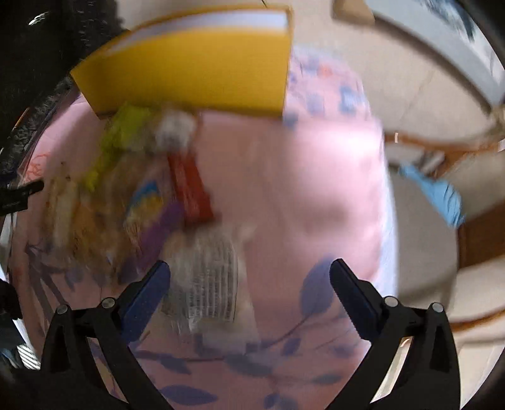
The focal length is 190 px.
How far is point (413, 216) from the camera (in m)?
0.42
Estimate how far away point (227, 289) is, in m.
0.10
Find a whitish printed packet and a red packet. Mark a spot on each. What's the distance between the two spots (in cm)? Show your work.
Whitish printed packet: at (212, 284), depth ≈ 10.6 cm
Red packet: at (189, 185), depth ≈ 15.7 cm
Difference in the image plane ≈ 6.9 cm
Depth difference = 15.7 - 10.6 = 5.1 cm
Distance = √(difference in the image plane² + depth difference²) = √(6.9² + 5.1²) = 8.6 cm
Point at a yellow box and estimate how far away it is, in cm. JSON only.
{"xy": [195, 69], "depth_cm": 15.1}
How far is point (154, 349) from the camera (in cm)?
12.5
